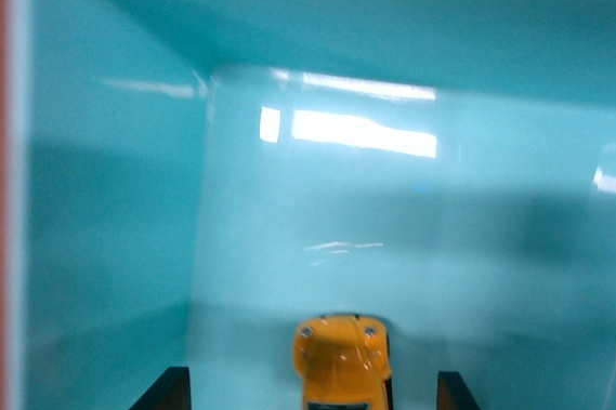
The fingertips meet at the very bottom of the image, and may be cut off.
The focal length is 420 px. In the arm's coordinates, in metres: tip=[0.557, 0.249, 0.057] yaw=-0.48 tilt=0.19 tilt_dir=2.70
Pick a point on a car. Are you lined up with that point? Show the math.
Car: pixel (341, 351)
Spot straight below the gripper: (336, 354)
Error right in the picture ≈ 0.002 m
Error up in the picture ≈ 0.001 m
Picture right, in the arm's axes = (cos(yaw), sin(yaw)) = (cos(-0.48), sin(-0.48)) = (0.887, -0.462)
Picture up, in the arm's axes = (-sin(yaw), cos(yaw)) = (0.462, 0.887)
Move = error right * picture right + error up * picture up = 0.002 * (0.887, -0.462) + 0.001 * (0.462, 0.887) = (0.002, 0.000) m
Target = tip + move = (0.557, 0.249) + (0.002, 0.000) = (0.559, 0.249) m
Distance to move = sqrt(0.002^2 + 0.000^2) = 0.002 m
Lined up (within 0.02 m)? 0.002 < 0.02, so yes
